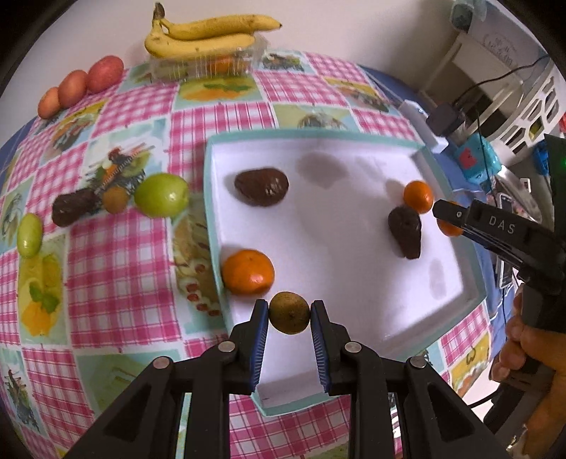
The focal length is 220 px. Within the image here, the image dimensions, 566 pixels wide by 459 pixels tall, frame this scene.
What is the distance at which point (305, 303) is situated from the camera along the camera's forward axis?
0.119 meters

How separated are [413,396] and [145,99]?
38.7 cm

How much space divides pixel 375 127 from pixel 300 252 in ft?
0.764

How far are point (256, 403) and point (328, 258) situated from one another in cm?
13.0

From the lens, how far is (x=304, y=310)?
0.376 feet

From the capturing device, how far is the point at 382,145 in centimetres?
24.1

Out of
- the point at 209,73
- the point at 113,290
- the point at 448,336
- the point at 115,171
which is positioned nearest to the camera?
the point at 113,290

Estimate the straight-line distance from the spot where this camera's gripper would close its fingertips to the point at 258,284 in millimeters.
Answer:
23

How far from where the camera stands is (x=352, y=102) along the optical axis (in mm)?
273

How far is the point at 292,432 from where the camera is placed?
13.1 centimetres

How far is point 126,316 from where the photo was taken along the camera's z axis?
0.449ft

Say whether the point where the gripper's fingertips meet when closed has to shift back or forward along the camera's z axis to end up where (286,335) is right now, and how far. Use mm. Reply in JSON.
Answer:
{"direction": "forward", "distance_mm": 29}

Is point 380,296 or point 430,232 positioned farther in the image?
point 430,232

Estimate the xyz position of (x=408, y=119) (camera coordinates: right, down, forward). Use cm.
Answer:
(22.3, -23.6, 30.1)

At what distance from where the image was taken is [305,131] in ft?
0.658

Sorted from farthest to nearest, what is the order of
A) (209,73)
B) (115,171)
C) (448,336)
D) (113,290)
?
(209,73) > (448,336) > (115,171) > (113,290)

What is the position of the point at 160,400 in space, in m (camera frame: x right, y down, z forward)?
(-0.037, 0.045, 0.044)

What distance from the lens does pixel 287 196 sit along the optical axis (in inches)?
7.80

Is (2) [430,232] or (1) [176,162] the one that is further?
(2) [430,232]

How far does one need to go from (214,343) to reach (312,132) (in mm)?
218

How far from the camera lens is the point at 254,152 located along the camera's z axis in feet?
0.676

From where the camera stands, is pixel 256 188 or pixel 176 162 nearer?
pixel 256 188

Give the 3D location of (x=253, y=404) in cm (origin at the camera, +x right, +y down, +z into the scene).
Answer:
(-2.6, 12.3, 13.7)

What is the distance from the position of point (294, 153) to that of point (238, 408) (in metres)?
0.247

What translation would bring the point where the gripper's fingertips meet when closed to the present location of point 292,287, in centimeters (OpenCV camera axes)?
(0.5, -0.3, 4.2)

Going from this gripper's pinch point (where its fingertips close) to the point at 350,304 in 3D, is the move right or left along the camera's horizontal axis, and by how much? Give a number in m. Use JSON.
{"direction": "right", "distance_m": 0.055}

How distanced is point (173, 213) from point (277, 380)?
15.6 centimetres
